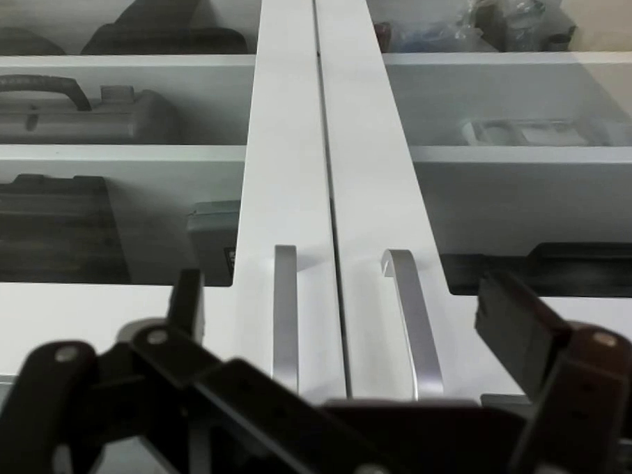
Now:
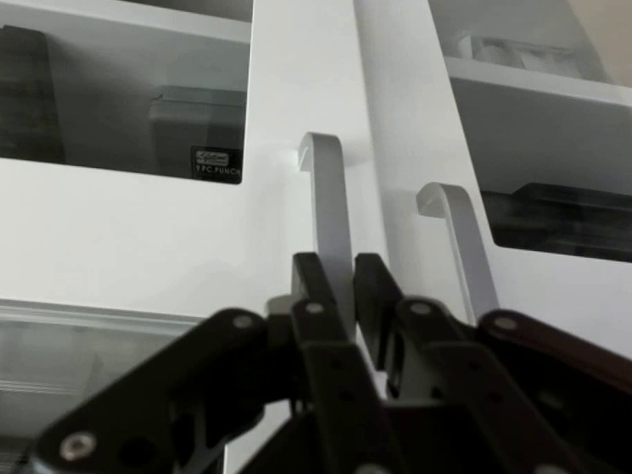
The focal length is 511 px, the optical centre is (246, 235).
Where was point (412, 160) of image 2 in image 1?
[378, 236]
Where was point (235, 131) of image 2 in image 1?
hidden
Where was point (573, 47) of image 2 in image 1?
[573, 116]
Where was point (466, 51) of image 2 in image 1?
[469, 135]
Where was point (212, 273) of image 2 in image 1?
[211, 336]
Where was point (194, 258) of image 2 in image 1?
hidden
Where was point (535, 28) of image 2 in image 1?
[531, 107]
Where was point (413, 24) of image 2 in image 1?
[382, 129]
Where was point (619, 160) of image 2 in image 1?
[624, 212]
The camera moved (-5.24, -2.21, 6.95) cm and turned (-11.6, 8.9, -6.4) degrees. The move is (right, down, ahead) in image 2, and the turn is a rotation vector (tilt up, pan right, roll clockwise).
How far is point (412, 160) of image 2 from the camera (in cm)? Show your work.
Same point in image 1: (378, 236)
Lens distortion: small
With the camera's turn undone = (378, 236) rotated by (11.6, -8.9, 6.4) degrees = (302, 143)
Shift in x = 302 - 412 = -110 px
Pixels from centre = 302 - 246 = 56 px
Depth = (focal length * move right - pixels from centre * move ahead) / shift = (511 * (-5.24) - 56 * 6.95) / (-110) = (-2677.64 - 389.2) / (-110) = -3066.84 / (-110) = 27.9 cm
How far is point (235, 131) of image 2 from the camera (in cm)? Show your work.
Same point in image 1: hidden, so can't triangulate
Depth ~ 43.1 cm
